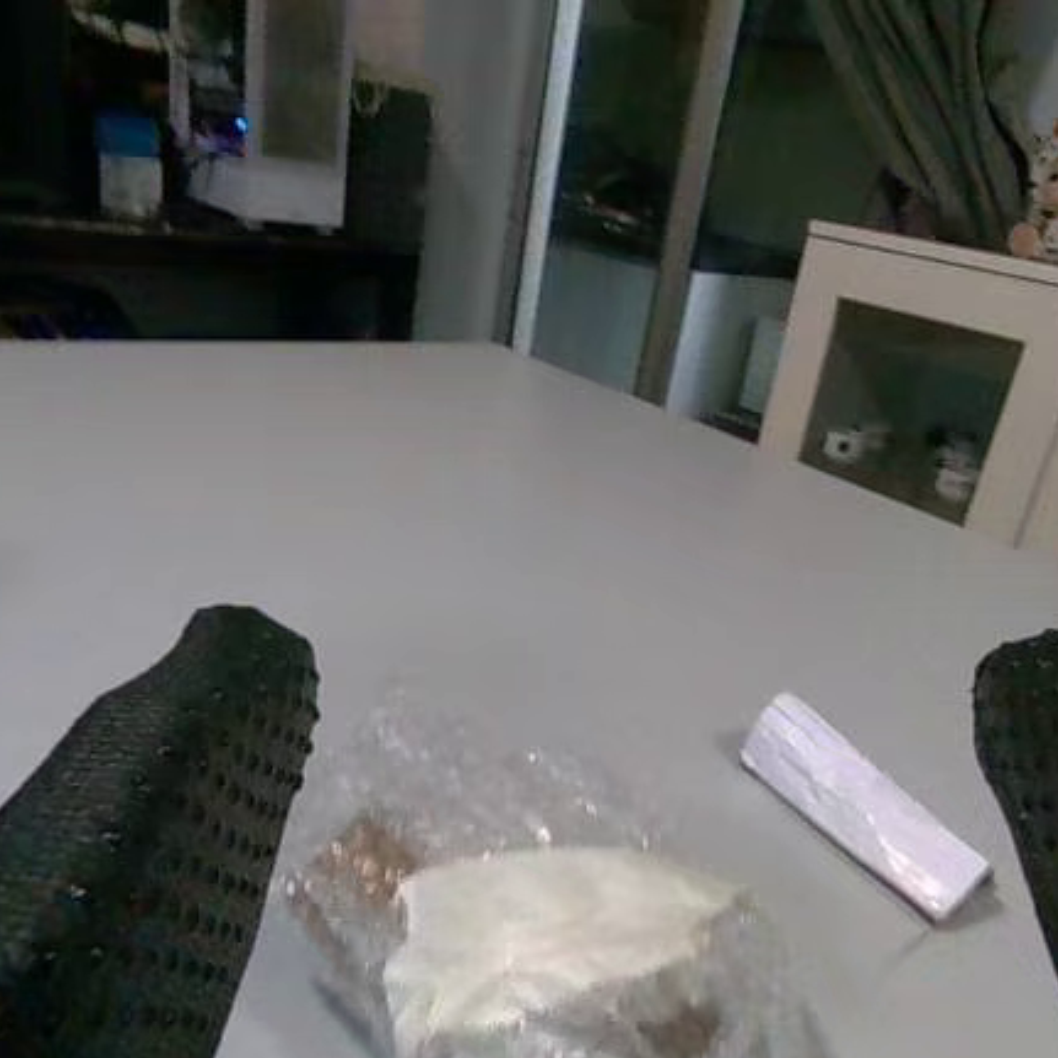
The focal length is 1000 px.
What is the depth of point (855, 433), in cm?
127.7
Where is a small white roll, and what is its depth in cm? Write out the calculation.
Position in the image: (865, 803)
Opposite edges: (757, 719), (965, 899)
Size in the image = sqrt((965 - 757)^2 + (899 - 719)^2) = 275 px
True size: about 9.5 cm
Distance = focal length * true size / size in the image = 1000 * 9.5 / 275 = 34.5 cm
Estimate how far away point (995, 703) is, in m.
0.10
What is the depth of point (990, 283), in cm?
104.8
